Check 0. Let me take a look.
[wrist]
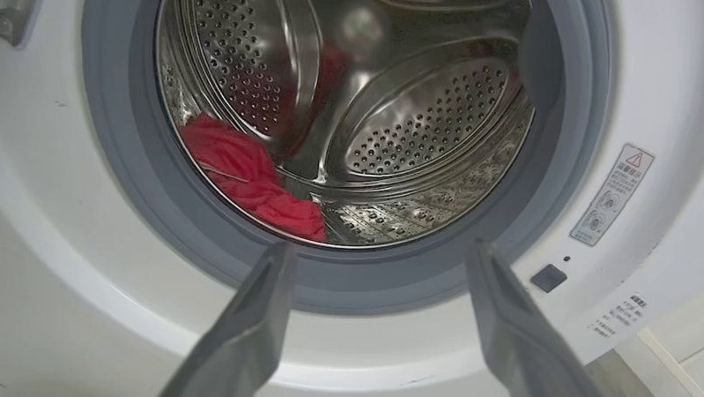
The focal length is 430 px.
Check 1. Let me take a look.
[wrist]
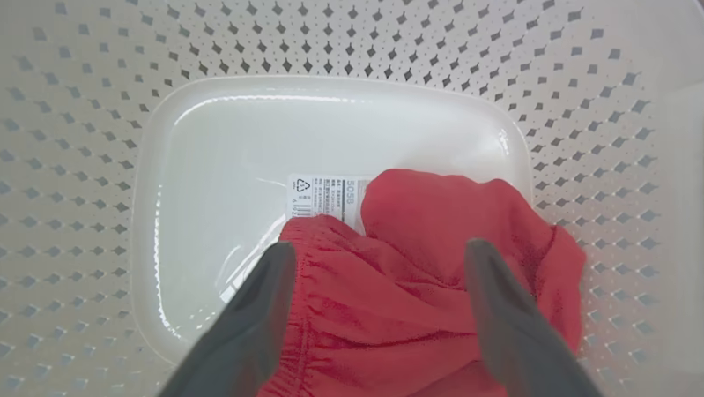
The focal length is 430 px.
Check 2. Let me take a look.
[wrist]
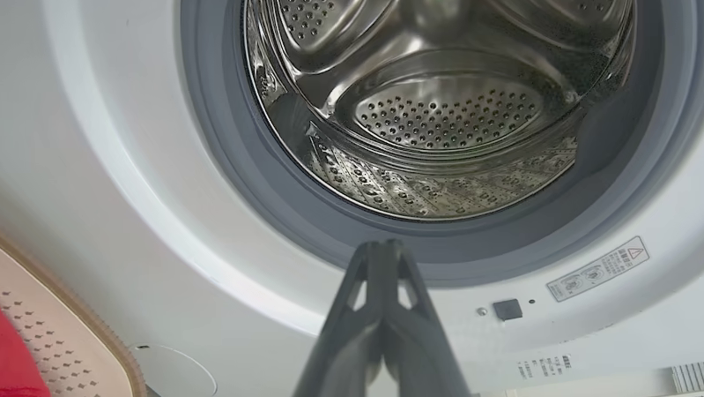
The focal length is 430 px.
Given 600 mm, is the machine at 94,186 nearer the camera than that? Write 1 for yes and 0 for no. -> 1
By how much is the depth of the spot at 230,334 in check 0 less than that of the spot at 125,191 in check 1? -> 186 mm
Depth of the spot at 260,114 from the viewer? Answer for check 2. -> 415 mm
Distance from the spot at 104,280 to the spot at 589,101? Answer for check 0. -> 390 mm
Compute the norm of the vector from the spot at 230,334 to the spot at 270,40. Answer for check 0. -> 651 mm
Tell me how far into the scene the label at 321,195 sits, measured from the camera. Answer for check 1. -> 283 mm
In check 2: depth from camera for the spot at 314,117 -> 717 mm
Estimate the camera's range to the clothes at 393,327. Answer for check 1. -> 194 mm
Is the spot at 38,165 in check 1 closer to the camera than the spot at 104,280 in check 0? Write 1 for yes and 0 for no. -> 1
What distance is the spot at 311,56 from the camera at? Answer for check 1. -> 263 mm
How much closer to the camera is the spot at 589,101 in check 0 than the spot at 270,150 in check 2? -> 129 mm
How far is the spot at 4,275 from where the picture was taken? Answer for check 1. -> 180 mm
